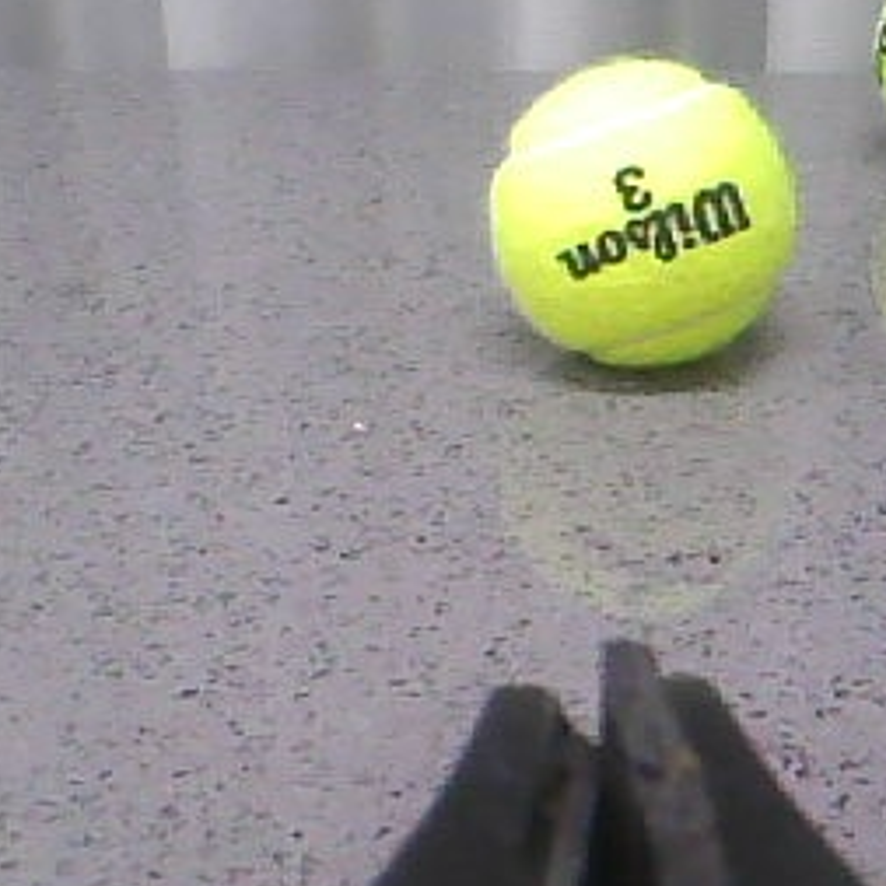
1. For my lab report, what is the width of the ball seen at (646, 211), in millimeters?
67 mm
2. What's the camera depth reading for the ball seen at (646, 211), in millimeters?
357 mm
